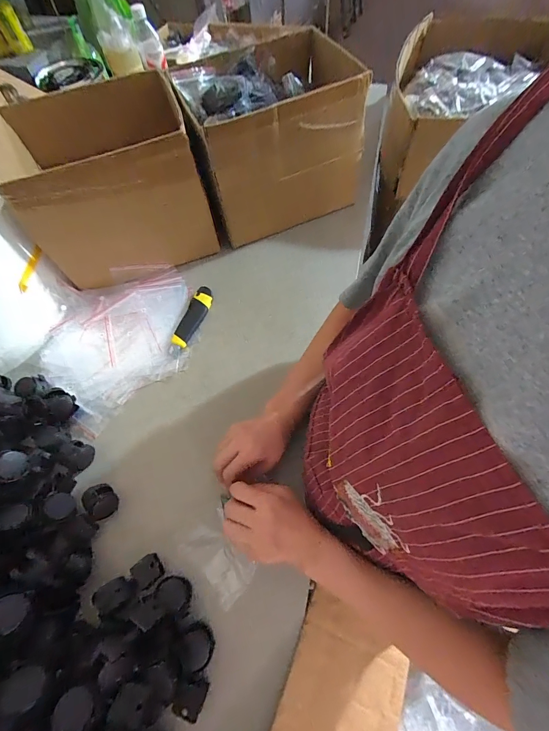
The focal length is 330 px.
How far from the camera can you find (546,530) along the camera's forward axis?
169 millimetres

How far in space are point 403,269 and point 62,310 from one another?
66.7 cm

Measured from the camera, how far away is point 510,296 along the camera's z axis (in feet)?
0.633

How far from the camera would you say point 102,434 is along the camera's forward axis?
552 millimetres

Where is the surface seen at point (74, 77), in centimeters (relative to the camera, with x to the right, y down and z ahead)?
(-58.5, -84.4, 95.4)

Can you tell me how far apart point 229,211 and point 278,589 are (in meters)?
0.638

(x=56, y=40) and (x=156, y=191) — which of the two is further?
(x=56, y=40)

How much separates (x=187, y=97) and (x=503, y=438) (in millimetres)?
739

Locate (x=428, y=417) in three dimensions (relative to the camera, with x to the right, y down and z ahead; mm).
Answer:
(103, 35, 218)

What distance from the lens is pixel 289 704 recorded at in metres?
0.380

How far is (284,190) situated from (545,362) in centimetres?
61.0

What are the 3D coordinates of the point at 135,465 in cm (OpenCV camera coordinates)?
(-22.1, 15.9, 51.7)

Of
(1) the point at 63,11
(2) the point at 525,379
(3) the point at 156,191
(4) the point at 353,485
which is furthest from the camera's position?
(1) the point at 63,11

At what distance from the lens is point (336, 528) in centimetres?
39.1

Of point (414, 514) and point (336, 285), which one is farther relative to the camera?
point (336, 285)

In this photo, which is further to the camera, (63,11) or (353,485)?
(63,11)

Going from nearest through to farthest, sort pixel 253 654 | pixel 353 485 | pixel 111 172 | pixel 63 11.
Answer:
pixel 353 485, pixel 253 654, pixel 111 172, pixel 63 11

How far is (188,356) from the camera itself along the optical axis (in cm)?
61.3

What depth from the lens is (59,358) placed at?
2.034ft

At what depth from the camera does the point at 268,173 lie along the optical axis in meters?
0.609

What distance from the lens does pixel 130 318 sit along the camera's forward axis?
64.9 cm

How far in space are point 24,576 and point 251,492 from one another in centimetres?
29.7

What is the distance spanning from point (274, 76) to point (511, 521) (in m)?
0.866
